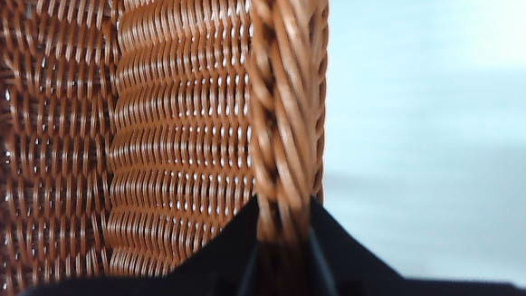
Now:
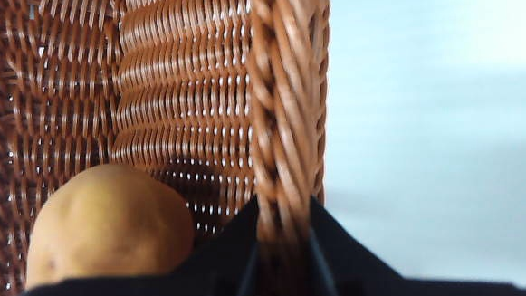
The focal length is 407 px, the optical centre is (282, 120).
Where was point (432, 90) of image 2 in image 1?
[498, 69]
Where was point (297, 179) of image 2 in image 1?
moved
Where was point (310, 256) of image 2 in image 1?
on the gripper
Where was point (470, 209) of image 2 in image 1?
out of view
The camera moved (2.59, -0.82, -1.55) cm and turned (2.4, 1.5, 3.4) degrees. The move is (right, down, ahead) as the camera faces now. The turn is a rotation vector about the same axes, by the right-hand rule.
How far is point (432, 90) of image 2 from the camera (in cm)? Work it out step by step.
Same point in image 1: (498, 69)
Lens distortion: small
With the camera's turn undone = (498, 69) rotated by (-2.4, -1.5, -3.4) degrees = (481, 75)
Shift in x = 481 - 432 = 49 px
Pixels from centre = 481 - 282 = 199 px
Depth = (focal length × move right - pixels from centre × move ahead) / shift = (407 × 2.59 - 199 × (-1.55)) / 49 = (1054.13 - (-308.45)) / 49 = 1362.58 / 49 = 27.8 cm
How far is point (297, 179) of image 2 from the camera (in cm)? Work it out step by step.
Same point in image 1: it moved, so can't triangulate
Estimated depth ≈ 10.4 cm
